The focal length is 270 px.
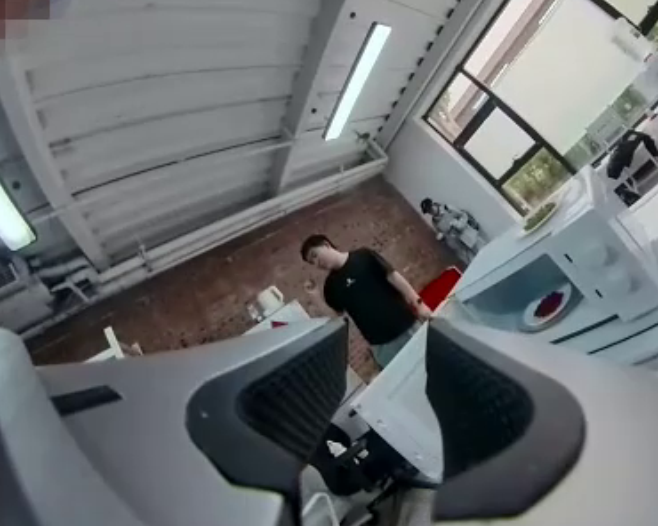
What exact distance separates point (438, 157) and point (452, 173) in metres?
0.320

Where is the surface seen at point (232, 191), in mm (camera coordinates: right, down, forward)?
(-1115, -770, 2976)

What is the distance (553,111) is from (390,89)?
2167 mm

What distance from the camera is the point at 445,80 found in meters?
2.922

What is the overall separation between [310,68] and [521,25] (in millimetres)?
2742

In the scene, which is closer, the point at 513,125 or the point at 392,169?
the point at 513,125

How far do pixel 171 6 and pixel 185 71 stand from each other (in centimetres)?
46.4

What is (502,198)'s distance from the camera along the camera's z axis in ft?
10.355

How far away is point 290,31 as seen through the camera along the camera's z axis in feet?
5.122

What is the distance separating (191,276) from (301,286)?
1.183 meters

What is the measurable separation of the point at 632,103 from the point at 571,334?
340.9 cm

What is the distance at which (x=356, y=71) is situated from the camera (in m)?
1.817

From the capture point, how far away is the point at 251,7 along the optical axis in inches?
49.59

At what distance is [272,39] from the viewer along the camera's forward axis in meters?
1.567

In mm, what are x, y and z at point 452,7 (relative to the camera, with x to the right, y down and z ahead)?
(1342, -2946, 2003)

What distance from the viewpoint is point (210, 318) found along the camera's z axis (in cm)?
274.2

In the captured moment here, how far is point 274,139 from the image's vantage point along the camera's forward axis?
8.607 ft

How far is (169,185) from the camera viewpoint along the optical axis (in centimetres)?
231.8

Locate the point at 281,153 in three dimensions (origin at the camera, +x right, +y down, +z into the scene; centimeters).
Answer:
(-53.4, -113.3, 272.8)

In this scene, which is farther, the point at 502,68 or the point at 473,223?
the point at 473,223
